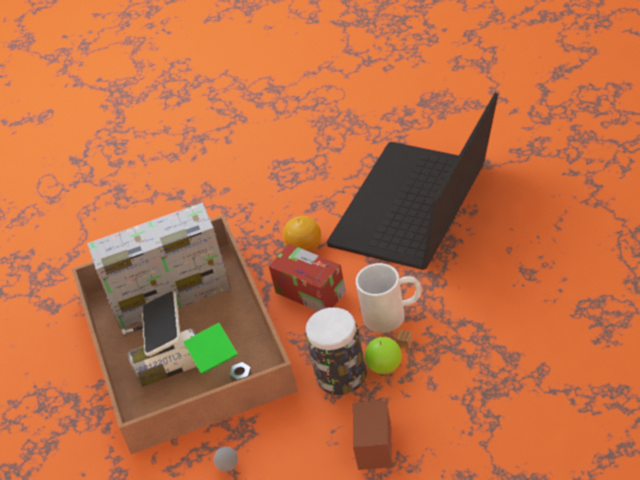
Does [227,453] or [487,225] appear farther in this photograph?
[487,225]

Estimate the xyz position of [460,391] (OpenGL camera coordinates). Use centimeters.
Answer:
(23.4, -25.2, -214.8)

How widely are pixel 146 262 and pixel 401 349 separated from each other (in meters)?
0.471

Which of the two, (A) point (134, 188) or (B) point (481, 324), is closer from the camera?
(B) point (481, 324)

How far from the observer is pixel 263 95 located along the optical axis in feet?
9.118

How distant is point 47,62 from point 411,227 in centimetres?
105.9

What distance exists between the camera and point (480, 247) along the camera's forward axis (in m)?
2.370

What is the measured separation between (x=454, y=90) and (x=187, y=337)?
2.755 feet

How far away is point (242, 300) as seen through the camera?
2.364 metres

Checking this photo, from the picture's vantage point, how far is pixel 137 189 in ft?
8.621

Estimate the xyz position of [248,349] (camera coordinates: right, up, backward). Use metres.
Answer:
(-0.126, -0.194, -2.279)

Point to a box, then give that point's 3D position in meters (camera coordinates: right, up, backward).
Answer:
(307, 278), at (-0.022, -0.068, -2.280)

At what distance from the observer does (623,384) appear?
6.917 ft

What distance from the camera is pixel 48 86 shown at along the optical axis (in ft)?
9.581

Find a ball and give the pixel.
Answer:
[225,459]

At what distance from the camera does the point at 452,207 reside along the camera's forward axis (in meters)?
2.366

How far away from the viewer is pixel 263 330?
90.75 inches

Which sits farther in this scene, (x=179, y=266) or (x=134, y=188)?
(x=134, y=188)

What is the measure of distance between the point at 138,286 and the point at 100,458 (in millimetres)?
317
